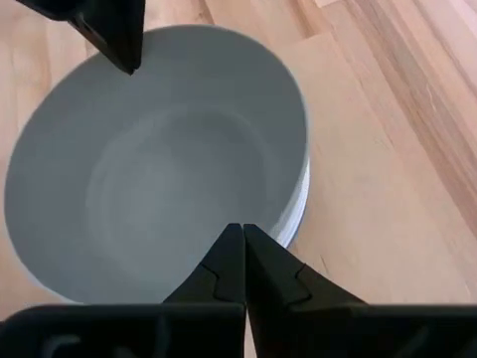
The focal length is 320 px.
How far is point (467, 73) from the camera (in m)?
0.248
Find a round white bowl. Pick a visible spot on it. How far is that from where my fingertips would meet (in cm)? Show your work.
Where the fingertips would meet: at (247, 236), depth ~ 10.9 cm
Round white bowl: at (160, 155), depth ~ 23.4 cm
Ahead = object depth - fingertip depth = 23.4 - 10.9 = 12.5 cm
Right of the fingertips ~ -5.1 cm
Down from the fingertips ~ -3.7 cm
Total distance = sqrt(ahead**2 + right**2 + down**2) = sqrt(12.5**2 + (-5.1)**2 + (-3.7)**2) = 14.0 cm
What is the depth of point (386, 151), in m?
0.245
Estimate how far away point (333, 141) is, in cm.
25.7
